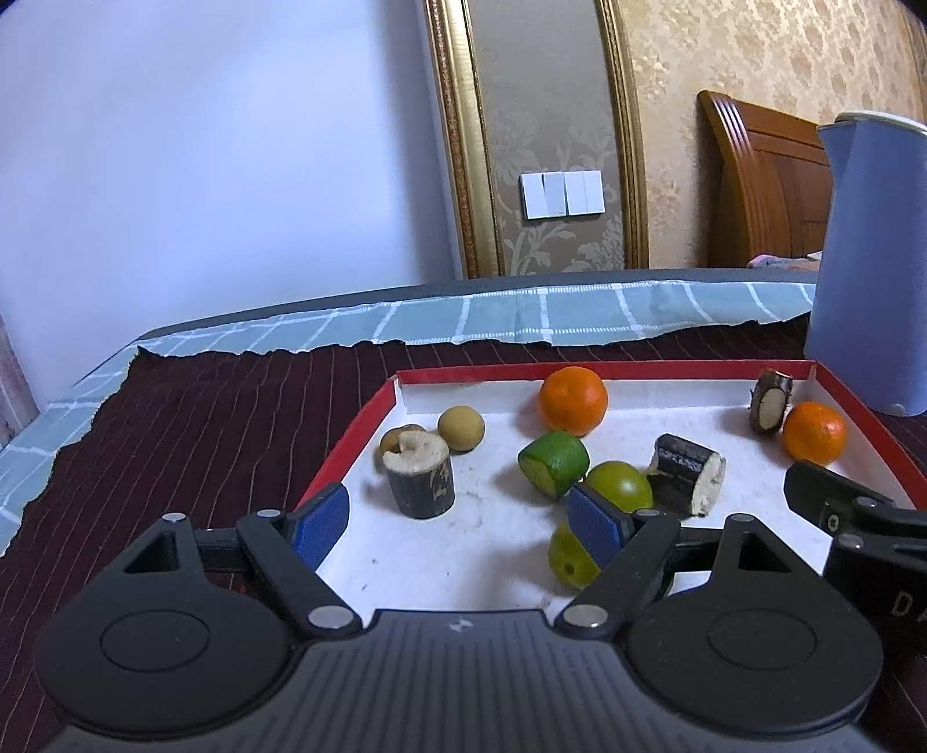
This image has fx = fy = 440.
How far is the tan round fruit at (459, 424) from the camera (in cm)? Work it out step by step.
Real size ≈ 2.8 cm
Edge pixels: (447, 409), (477, 445)
Size in the image = √((477 - 447)² + (445 - 409)²) = 47 px
Depth = focal length × real size / size in the image = 440 × 2.8 / 47 = 26.2 cm
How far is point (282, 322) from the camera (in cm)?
57.6
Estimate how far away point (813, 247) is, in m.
0.832
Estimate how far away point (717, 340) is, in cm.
34.4
